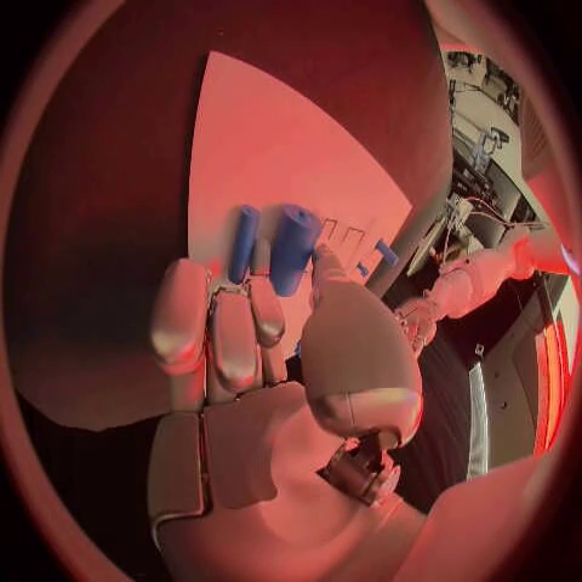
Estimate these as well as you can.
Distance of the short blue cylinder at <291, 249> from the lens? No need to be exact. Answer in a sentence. It's roughly 13 cm from the lens.
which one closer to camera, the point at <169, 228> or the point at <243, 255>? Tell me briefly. the point at <169, 228>
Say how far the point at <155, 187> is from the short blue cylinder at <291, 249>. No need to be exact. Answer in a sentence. I get 10 cm.
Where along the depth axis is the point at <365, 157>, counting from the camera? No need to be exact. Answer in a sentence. I'd say 14 cm.
